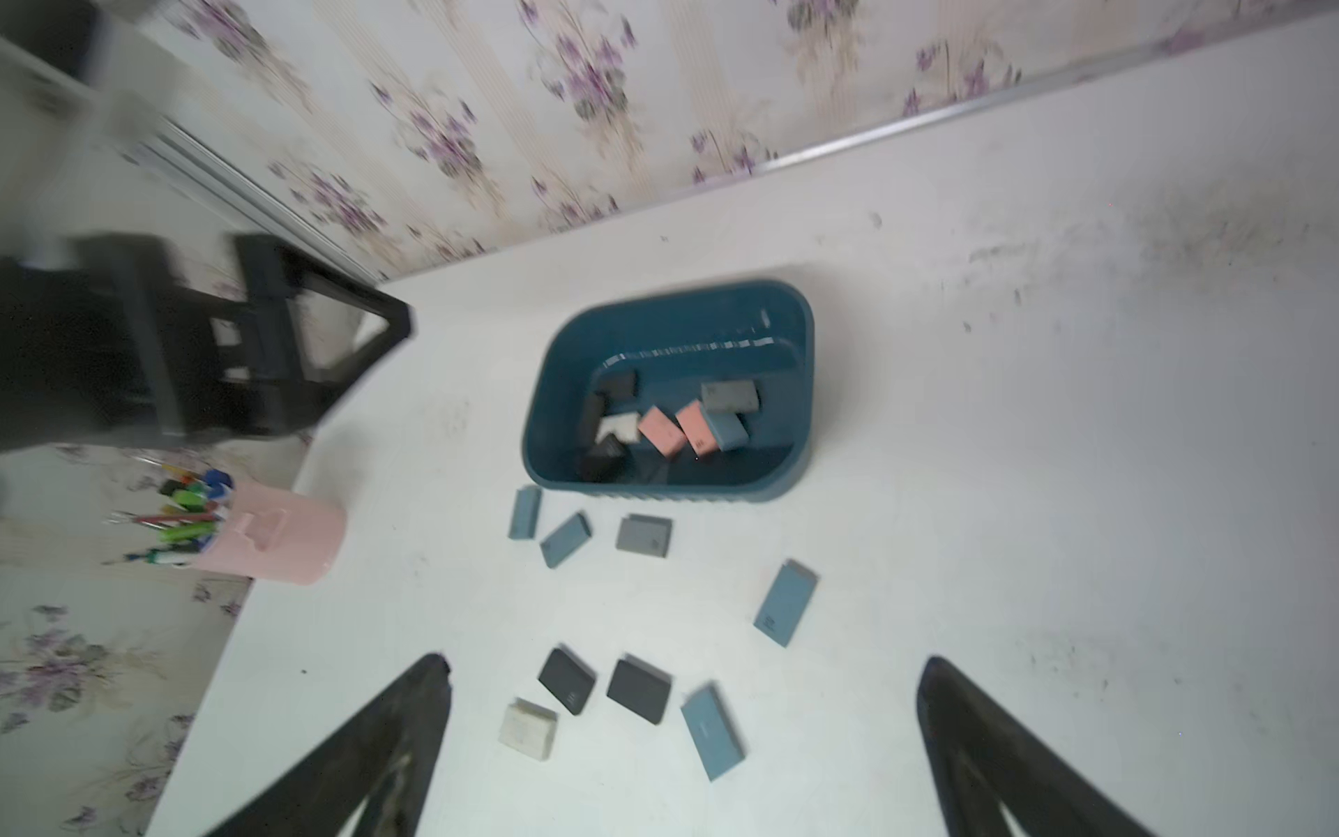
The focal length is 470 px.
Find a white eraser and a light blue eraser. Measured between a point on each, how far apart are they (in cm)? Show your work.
White eraser: at (527, 734), depth ≈ 36.0 cm
Light blue eraser: at (569, 536), depth ≈ 41.6 cm
Offset across the image ≈ 13.0 cm
Depth offset = 41.6 - 36.0 = 5.6 cm
Total distance = √(offset across the image² + depth offset²) = √(13.0² + 5.6²) = 14.2 cm
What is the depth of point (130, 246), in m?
0.141
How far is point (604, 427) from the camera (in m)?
0.443
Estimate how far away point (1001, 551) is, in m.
0.290
